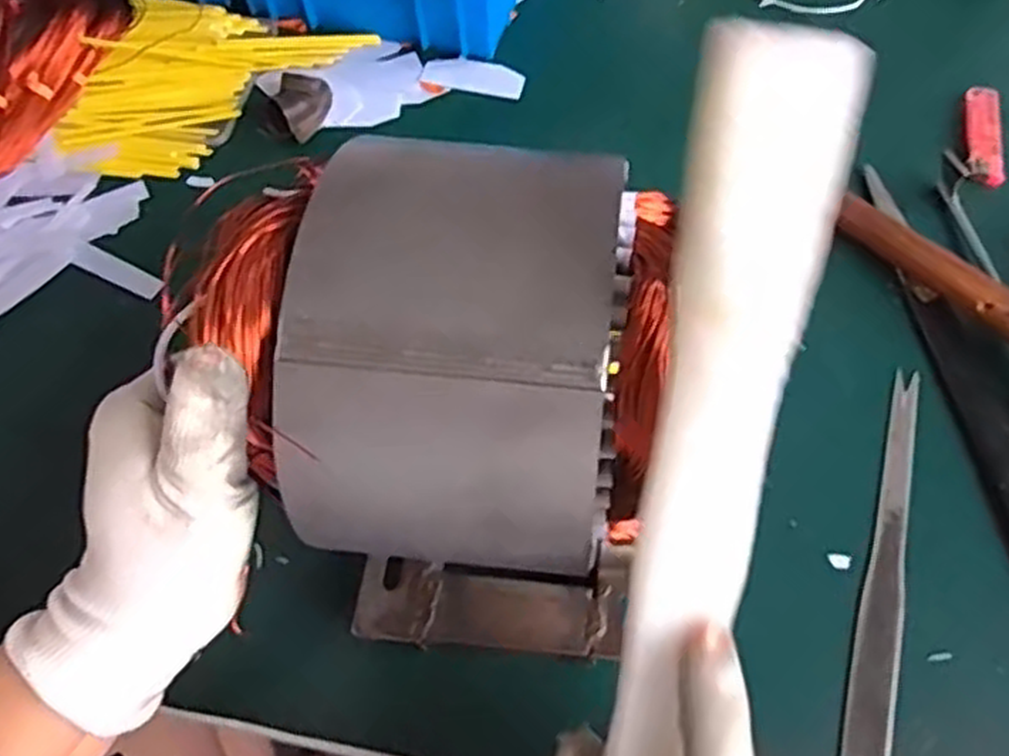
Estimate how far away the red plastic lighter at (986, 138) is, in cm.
54.9
